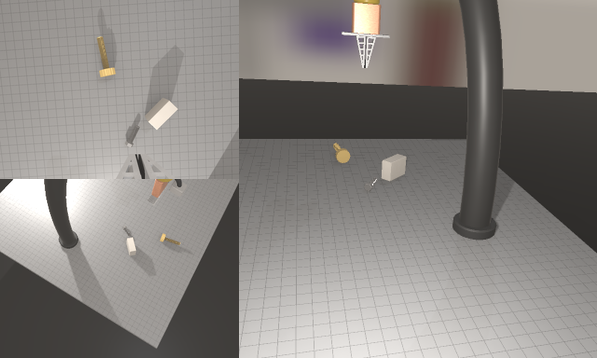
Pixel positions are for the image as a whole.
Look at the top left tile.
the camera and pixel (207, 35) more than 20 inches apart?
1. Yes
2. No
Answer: 2
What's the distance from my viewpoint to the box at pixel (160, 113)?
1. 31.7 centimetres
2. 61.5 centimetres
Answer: 1
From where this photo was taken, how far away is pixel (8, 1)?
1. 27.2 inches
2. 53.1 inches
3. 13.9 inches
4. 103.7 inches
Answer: 3
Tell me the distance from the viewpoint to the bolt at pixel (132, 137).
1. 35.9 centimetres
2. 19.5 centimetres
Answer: 1
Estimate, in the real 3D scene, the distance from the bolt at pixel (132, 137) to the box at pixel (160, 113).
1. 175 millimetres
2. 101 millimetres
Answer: 2
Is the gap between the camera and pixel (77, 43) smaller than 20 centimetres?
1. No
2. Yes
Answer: 1
